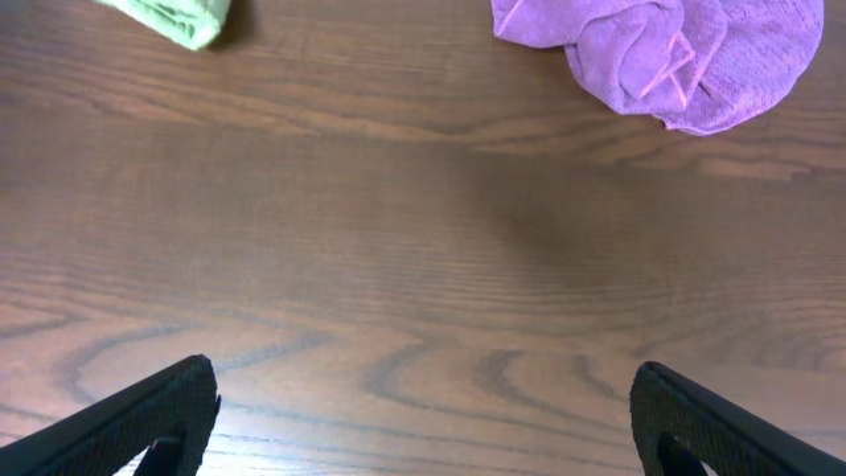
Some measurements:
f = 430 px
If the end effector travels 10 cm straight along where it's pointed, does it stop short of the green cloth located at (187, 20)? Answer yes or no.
Yes.
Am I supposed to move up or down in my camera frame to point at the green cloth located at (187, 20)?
Up.
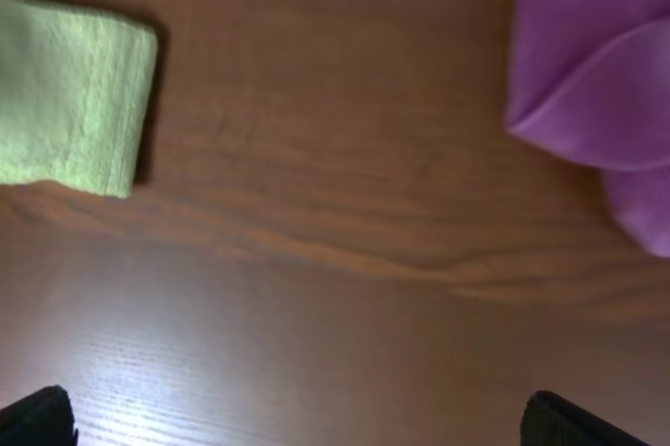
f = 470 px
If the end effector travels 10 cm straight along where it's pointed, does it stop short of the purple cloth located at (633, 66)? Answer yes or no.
Yes.
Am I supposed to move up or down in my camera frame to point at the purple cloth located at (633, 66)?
Up.
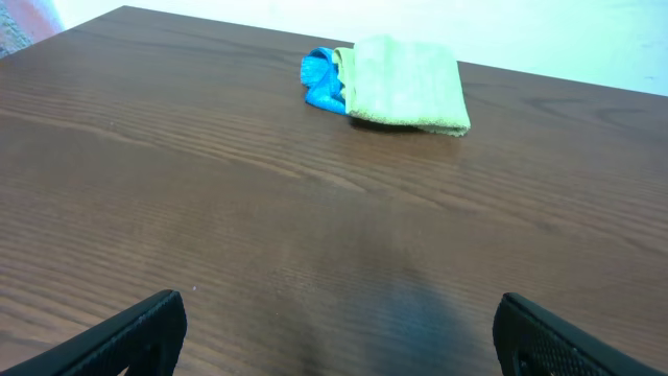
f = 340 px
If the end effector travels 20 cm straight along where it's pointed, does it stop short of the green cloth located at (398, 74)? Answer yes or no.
Yes.
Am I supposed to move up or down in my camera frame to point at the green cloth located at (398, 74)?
Up.
